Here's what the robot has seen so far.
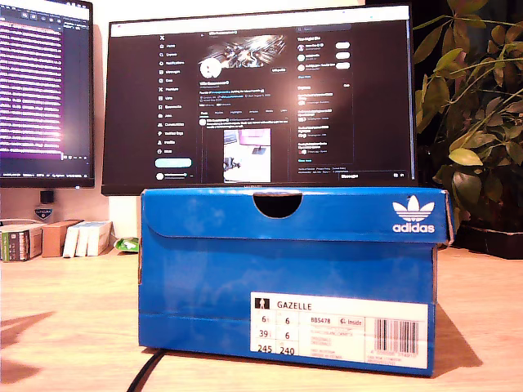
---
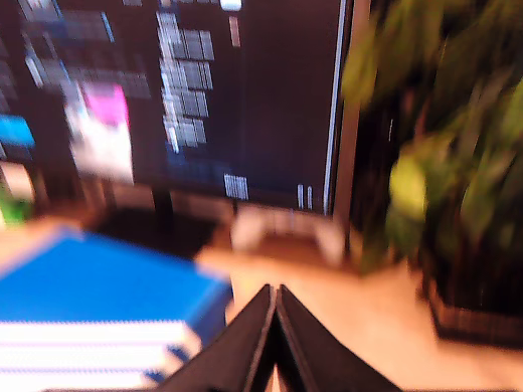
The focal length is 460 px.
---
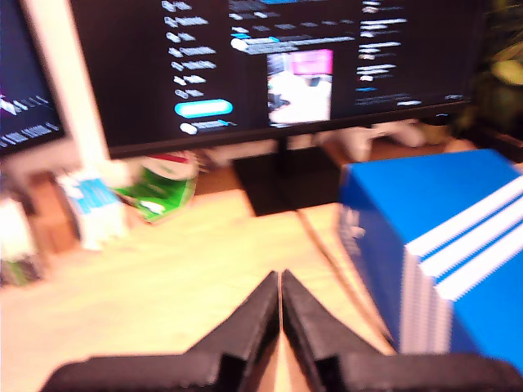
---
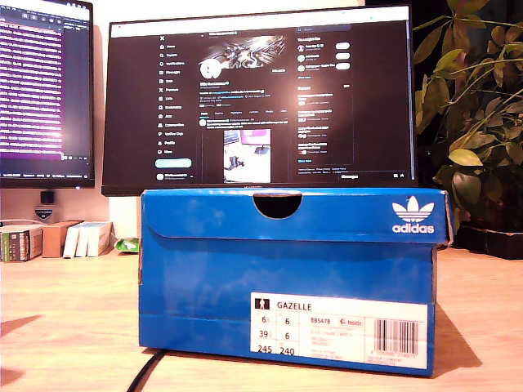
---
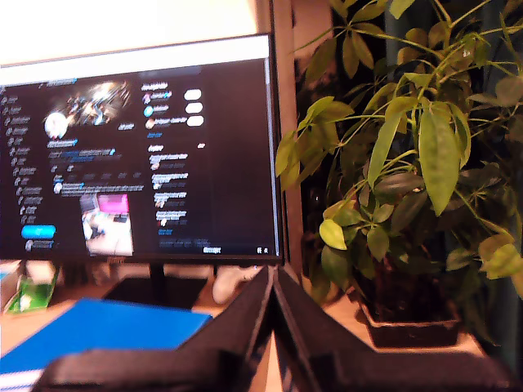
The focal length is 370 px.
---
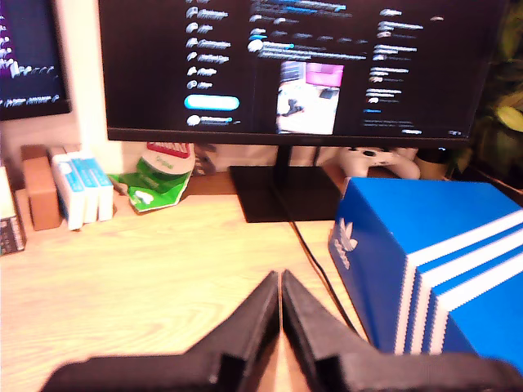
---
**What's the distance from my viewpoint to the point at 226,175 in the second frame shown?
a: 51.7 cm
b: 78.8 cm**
a

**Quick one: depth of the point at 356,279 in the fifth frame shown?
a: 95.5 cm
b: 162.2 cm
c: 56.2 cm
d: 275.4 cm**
c

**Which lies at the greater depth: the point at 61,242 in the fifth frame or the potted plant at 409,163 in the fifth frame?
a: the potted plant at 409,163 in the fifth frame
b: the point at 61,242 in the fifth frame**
b

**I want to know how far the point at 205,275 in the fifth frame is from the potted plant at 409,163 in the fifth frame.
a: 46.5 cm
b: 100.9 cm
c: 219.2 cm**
a

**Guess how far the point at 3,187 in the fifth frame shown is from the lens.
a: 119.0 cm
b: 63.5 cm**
b

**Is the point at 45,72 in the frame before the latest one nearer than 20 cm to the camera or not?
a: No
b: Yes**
a

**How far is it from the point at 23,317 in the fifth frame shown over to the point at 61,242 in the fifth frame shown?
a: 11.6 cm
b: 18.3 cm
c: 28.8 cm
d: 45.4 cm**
b

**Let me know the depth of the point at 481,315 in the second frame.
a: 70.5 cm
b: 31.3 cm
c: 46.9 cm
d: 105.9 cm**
c

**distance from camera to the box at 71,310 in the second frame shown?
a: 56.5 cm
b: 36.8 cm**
b

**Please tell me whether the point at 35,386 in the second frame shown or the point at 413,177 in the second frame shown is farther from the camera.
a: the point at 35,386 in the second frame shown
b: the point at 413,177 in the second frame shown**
b

